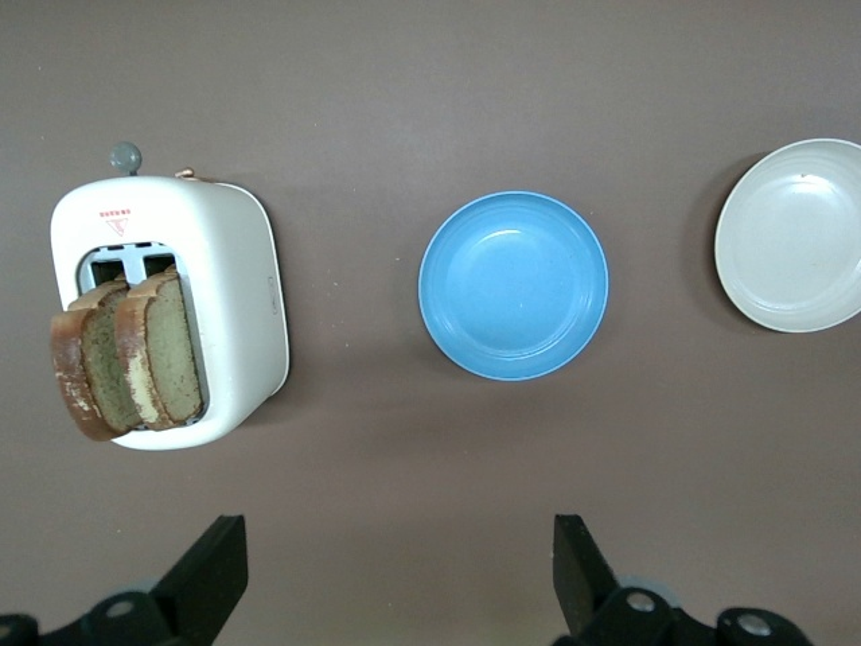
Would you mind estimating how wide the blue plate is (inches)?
7.9 inches

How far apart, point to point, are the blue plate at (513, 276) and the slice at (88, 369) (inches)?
15.4 inches

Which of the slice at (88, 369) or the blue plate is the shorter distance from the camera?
the slice

